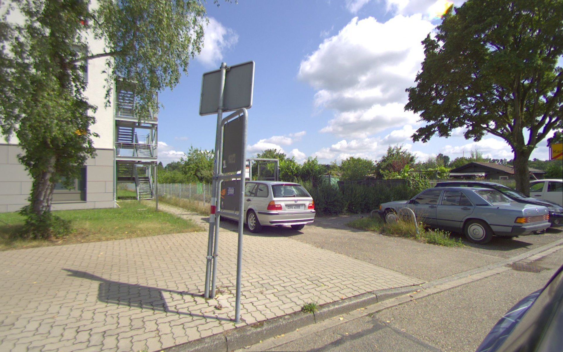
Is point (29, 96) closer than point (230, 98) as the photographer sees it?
No

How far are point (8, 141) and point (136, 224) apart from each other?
431 cm

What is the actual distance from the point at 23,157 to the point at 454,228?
1131 centimetres

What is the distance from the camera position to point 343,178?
621 inches

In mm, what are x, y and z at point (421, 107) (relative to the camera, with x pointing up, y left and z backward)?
(2772, -6381, -12916)

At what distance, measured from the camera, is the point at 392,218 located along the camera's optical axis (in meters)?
8.55

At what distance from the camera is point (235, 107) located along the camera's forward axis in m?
3.81

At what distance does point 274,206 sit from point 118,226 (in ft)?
15.9

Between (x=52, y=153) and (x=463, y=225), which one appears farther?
(x=463, y=225)

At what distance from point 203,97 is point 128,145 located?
25.2 meters

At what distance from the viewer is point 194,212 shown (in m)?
12.8

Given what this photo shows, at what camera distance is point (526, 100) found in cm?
1176

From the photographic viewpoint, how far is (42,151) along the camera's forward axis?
629cm

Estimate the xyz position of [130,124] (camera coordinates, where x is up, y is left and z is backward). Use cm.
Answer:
(362, 1152, -2275)

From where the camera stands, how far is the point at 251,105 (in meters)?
3.64

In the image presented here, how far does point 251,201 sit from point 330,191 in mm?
4930

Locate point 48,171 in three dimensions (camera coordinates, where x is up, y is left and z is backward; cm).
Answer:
(3, 521, -662)

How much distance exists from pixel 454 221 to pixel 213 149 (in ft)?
104

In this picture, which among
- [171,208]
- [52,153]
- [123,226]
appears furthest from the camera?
[171,208]

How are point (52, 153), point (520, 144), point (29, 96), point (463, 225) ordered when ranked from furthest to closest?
point (520, 144)
point (463, 225)
point (52, 153)
point (29, 96)

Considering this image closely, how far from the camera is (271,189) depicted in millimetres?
9317

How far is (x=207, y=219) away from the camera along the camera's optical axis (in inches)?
409
